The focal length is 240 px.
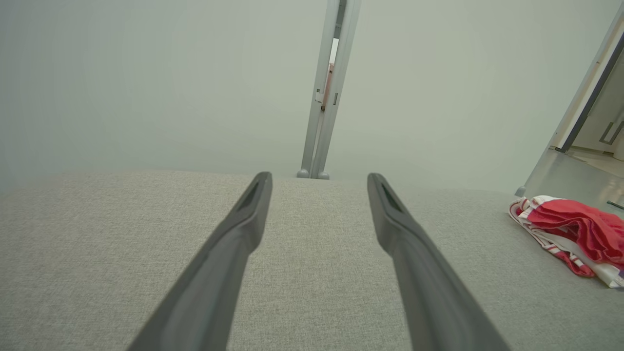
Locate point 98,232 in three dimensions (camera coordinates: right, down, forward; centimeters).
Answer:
(-24.6, 7.5, 26.5)

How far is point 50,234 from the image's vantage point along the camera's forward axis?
0.826ft

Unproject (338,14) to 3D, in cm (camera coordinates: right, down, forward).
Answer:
(7.3, -41.1, 63.1)

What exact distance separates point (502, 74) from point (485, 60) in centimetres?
9.5

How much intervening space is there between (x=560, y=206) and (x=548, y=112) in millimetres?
726

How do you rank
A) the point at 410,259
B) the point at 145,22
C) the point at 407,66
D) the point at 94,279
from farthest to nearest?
the point at 407,66 > the point at 145,22 > the point at 94,279 > the point at 410,259

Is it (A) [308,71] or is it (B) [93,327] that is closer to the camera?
(B) [93,327]

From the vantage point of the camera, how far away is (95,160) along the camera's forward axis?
2.206 feet

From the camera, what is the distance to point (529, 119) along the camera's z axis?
0.873 metres

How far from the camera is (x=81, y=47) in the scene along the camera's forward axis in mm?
551

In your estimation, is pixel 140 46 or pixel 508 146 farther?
pixel 508 146

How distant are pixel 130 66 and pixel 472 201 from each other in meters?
0.883

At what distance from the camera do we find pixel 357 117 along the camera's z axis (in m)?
0.753

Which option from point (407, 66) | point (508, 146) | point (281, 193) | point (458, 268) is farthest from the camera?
point (508, 146)

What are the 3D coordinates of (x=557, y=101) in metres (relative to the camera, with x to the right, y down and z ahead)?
(0.934, -0.250, 0.858)

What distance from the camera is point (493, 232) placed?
1.317 feet

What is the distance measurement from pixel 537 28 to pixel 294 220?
0.997 metres

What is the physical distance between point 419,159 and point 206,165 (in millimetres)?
728

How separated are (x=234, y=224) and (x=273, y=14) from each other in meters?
0.670

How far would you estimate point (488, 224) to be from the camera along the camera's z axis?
0.420 meters

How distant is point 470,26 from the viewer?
2.263 feet

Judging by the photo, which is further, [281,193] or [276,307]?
[281,193]

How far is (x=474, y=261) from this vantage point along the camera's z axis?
0.321 m
